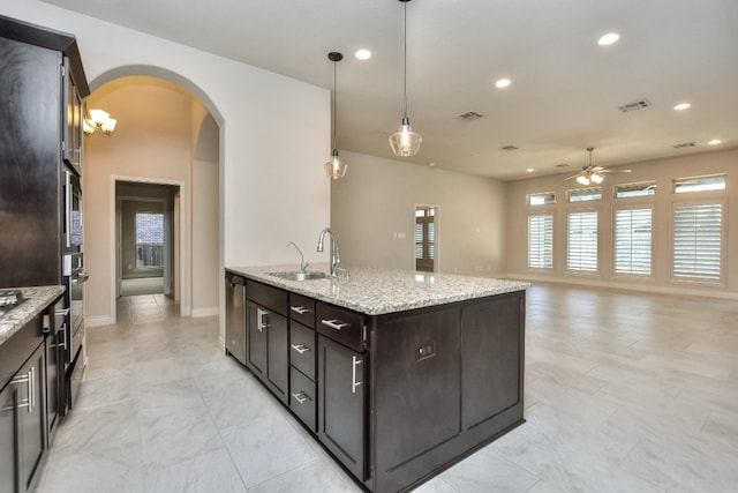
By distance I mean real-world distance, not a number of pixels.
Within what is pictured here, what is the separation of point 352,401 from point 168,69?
3345 mm

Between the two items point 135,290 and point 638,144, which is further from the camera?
point 135,290

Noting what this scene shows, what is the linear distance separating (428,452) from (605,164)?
917 cm

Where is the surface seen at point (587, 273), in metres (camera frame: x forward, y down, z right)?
(9.00, 0.69, 5.67)

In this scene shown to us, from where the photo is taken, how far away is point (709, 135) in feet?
19.8

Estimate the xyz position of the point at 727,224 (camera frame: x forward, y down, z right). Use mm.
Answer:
(7027, -444, 7253)

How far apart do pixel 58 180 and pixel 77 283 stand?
763 mm

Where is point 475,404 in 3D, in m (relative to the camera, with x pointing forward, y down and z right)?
(1.99, 0.91, 0.61)

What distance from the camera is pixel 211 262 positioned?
5.32 metres

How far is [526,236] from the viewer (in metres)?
10.4

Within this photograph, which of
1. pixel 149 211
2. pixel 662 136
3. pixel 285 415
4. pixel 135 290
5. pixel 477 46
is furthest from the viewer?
pixel 149 211

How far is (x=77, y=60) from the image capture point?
227 cm

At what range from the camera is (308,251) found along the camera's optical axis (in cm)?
400

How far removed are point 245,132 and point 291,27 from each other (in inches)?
44.2

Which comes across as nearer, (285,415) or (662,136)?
(285,415)

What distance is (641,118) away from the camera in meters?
5.17

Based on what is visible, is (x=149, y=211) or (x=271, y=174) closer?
(x=271, y=174)

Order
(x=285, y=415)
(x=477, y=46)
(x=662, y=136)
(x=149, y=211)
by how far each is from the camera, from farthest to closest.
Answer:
(x=149, y=211), (x=662, y=136), (x=477, y=46), (x=285, y=415)

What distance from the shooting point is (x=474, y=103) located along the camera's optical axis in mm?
4645

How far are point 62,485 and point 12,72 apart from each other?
220cm

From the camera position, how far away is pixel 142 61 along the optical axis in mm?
3068

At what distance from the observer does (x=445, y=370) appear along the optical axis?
1.83 metres

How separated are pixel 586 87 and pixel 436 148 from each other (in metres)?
3.18
